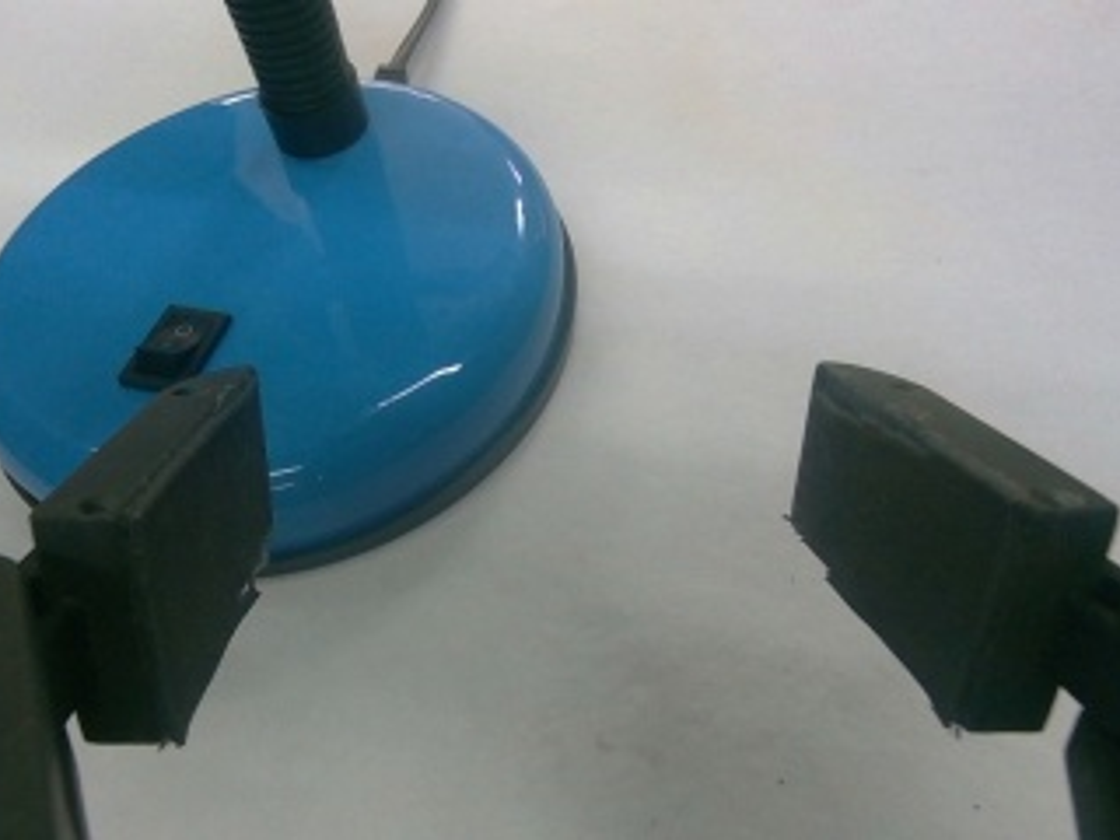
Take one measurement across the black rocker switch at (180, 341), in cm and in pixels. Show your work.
True size: about 2.0 cm
Edge pixels: (148, 389), (201, 310)
Apparent size = sqrt((201 - 148)^2 + (389 - 310)^2) = 95 px
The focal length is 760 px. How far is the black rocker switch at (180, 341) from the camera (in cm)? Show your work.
Depth = focal length * true size / apparent size = 760 * 2.0 / 95 = 16.0 cm
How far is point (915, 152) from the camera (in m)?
0.198
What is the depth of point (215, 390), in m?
0.092
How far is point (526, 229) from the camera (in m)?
0.164
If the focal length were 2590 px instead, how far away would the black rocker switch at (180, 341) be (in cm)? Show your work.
Depth = focal length * true size / apparent size = 2590 * 2.0 / 95 = 54.5 cm
